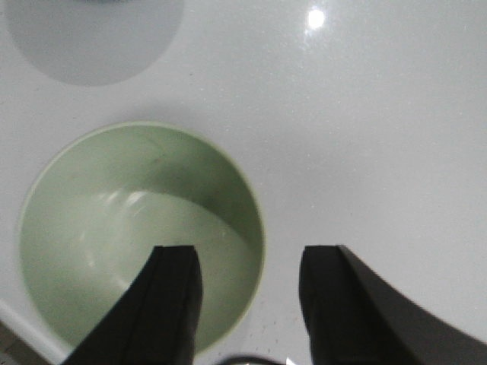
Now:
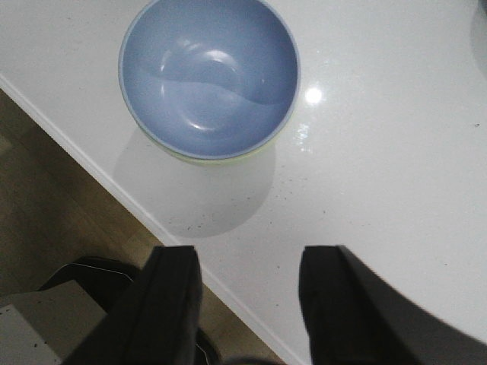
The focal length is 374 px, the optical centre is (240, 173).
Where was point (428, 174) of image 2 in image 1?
[469, 299]
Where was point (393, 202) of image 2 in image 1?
hidden
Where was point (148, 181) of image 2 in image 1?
hidden
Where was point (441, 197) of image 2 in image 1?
out of view
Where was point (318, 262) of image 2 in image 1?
on the gripper
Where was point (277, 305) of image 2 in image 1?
out of view
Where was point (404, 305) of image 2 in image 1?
on the gripper
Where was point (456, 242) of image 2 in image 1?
out of view
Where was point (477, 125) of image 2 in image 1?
out of view
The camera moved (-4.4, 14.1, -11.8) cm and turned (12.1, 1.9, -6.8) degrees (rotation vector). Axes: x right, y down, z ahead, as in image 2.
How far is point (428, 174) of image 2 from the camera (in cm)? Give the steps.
Match in image 1: (469, 299)
Lens distortion: small
With the camera's turn undone = (469, 299) rotated by (-12.1, -1.9, 6.8) degrees = (453, 421)
Shift in y = 421 − 174 = 247 px
Pixels from centre = 421 − 173 = 248 px
Depth = (focal length × move down − pixels from centre × move ahead) ÷ shift = (374 × 14.1 − 248 × (-11.8)) ÷ 247 = (5273.4 − (-2926.4)) ÷ 247 = 8199.8 ÷ 247 = 33.2 cm
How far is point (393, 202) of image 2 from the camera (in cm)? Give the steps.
Match in image 1: hidden, so can't triangulate
Depth by eye ≈ 32.5 cm
